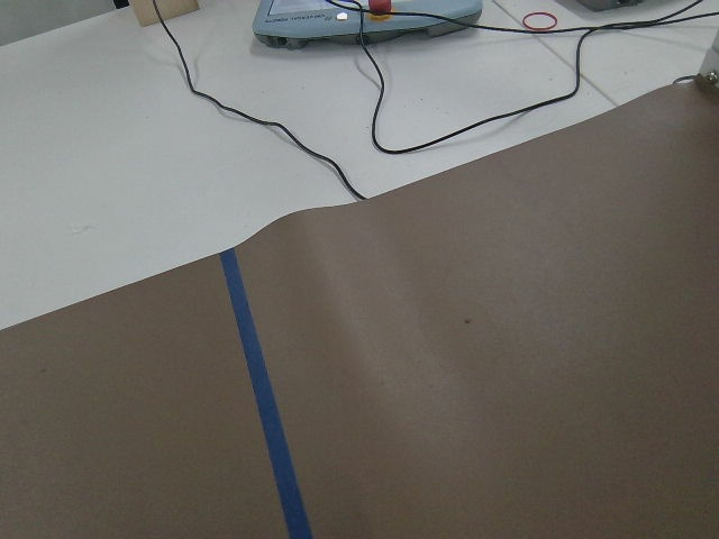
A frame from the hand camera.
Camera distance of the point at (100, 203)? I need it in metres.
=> It's roughly 0.561 m from the lens.
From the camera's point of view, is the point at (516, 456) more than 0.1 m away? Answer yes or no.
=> yes
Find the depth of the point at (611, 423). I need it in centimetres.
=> The point at (611, 423) sits about 25.0 cm away.
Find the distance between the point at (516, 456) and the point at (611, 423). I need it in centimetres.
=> approx 4.9 cm
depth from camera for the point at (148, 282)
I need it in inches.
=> Estimated at 13.6 in.
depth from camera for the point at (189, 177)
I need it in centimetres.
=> Around 56.7 cm.
